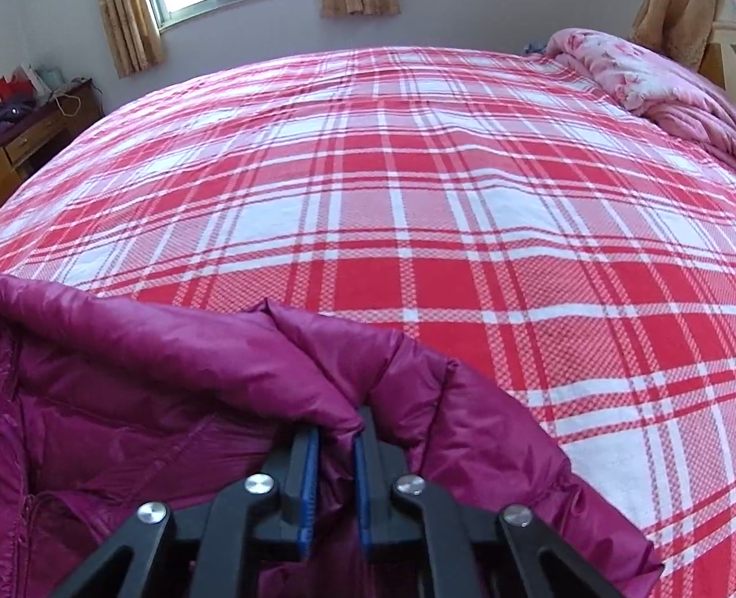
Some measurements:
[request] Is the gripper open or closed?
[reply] Nearly closed, pinching fabric
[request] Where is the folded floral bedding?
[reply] The folded pink floral bedding is on the far right side of the bed.
[request] Depth reading at the bed at pixel (x=461, y=225)?
[reply] 199 mm.
[request] Please report the distance between the lens and the magenta puffer jacket at pixel (x=129, y=395).
[reply] 112 mm.
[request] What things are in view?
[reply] Bed, puffer jacket, floral bedding, curtains, window, wooden desk, gripper
